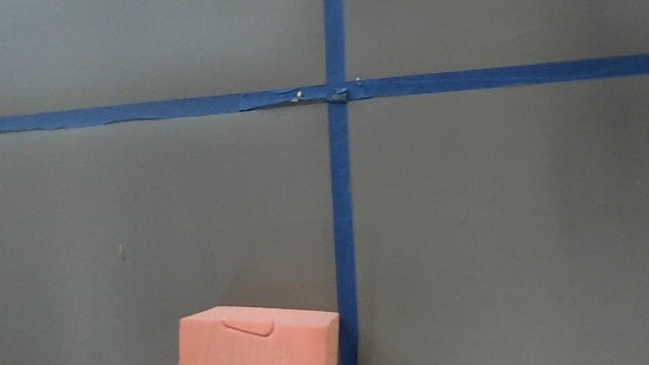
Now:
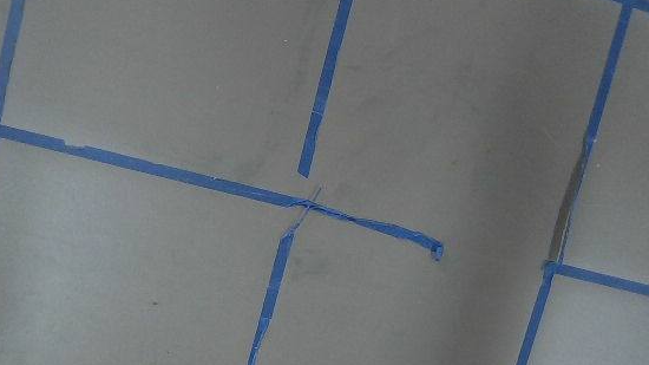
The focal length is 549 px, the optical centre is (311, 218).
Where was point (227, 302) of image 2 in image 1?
out of view
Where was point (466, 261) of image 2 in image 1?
out of view
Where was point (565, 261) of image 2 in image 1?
out of view
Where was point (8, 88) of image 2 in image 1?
out of view
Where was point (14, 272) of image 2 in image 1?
out of view
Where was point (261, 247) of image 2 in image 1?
out of view
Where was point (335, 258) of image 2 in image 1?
out of view
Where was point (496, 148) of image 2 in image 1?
out of view
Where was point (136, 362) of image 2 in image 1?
out of view
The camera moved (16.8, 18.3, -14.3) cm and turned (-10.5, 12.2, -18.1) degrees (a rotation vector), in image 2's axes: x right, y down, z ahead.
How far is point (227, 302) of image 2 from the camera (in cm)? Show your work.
In image 1: out of view, so can't triangulate
Depth ≈ 46.5 cm
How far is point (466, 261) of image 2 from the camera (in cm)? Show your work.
In image 1: out of view, so can't triangulate
Depth ≈ 48.3 cm
